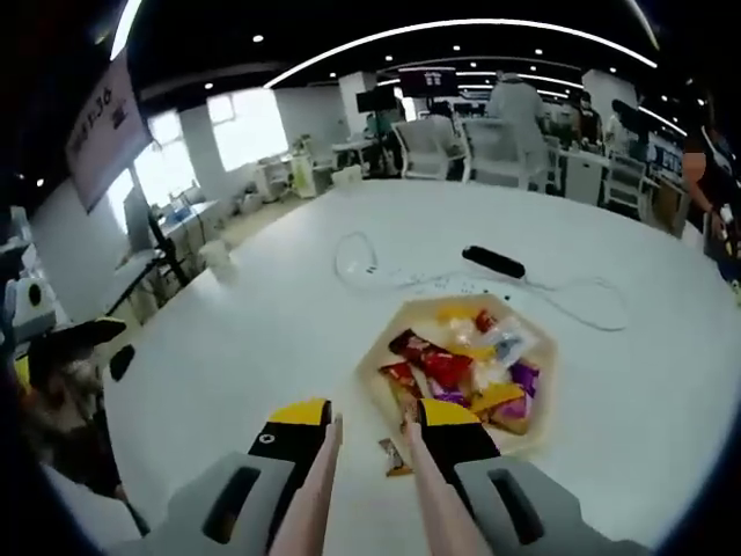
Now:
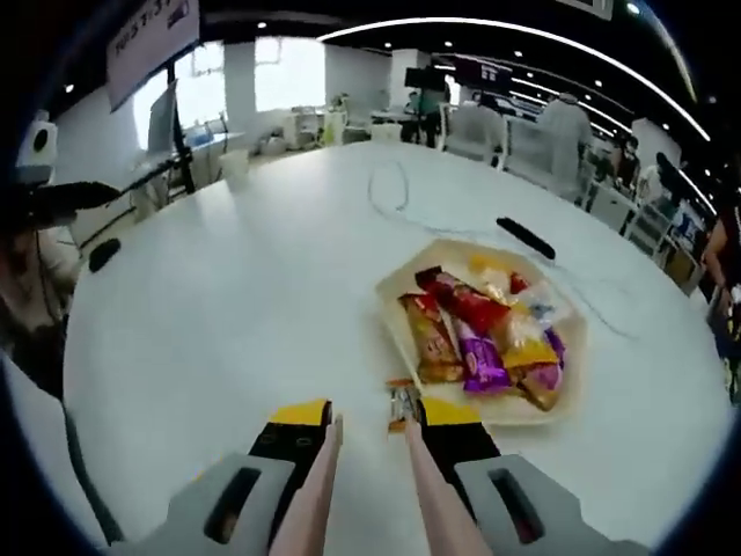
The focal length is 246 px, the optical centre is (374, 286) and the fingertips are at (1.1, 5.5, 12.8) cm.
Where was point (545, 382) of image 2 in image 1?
[514, 414]
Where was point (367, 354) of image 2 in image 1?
[361, 421]
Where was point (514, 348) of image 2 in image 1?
[479, 394]
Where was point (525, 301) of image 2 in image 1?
[491, 341]
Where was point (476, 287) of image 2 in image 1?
[442, 345]
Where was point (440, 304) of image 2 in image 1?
[415, 365]
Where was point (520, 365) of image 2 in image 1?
[486, 407]
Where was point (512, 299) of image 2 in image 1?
[479, 342]
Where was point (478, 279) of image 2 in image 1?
[446, 332]
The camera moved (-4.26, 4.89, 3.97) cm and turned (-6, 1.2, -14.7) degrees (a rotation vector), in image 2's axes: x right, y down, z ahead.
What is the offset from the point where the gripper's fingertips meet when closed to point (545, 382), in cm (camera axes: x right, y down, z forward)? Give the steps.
Match in image 1: (514, 414)
Lens distortion: too large to triangulate
Depth by eye: about 14.5 cm
Right of the camera: about 13.2 cm
Down from the camera: about 7.4 cm
Offset = (right, down, depth) - fingertips = (13.2, 7.4, 14.5) - (1.1, 5.5, 12.8) = (12.1, 1.9, 1.7) cm
Would the fingertips close on that exact spot? no
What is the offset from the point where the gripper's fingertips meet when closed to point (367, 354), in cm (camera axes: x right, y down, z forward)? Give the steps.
Match in image 1: (361, 421)
Lens distortion: too large to triangulate
Depth by eye: about 18.9 cm
Right of the camera = (x - centre x) * depth / focal length = (367 - 374) * 18.9 / 246 = -0.5 cm
Down from the camera = (y - centre y) * depth / focal length = (354 - 286) * 18.9 / 246 = 5.2 cm
Offset = (right, down, depth) - fingertips = (-0.5, 5.2, 18.9) - (1.1, 5.5, 12.8) = (-1.6, -0.3, 6.1) cm
Would the fingertips close on that exact spot? no
